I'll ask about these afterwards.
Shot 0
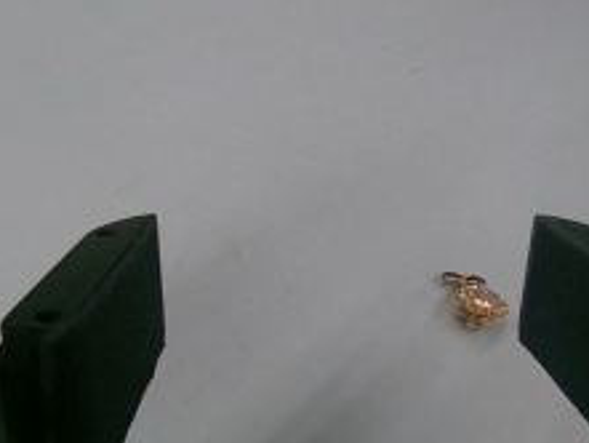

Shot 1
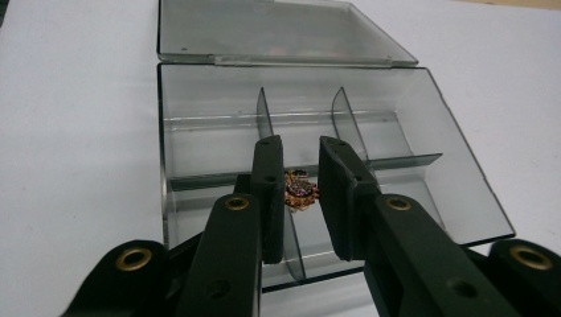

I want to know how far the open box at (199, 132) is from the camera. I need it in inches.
7.6 inches.
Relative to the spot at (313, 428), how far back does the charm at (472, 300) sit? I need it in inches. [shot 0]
0.9 inches.
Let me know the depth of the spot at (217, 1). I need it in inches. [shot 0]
9.5 inches.
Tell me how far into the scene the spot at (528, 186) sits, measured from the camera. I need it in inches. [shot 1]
9.1 inches.
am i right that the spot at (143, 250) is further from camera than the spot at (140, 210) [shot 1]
No.
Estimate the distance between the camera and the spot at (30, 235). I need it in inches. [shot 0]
6.6 inches.
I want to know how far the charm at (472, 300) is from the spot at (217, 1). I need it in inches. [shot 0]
6.3 inches.
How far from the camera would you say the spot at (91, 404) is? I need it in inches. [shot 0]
2.7 inches.
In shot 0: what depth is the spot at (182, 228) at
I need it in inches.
6.8 inches.
